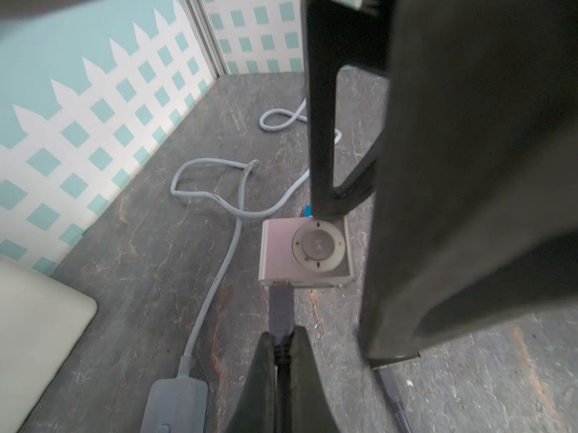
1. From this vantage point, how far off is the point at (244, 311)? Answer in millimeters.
259 millimetres
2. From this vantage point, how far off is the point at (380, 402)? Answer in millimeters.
199 millimetres
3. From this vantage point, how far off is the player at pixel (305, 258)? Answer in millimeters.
104 millimetres
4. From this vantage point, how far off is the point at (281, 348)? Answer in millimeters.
86 millimetres
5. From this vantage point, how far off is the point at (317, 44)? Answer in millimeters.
73 millimetres
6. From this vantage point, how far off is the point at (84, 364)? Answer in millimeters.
260 millimetres
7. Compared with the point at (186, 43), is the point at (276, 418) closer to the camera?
yes
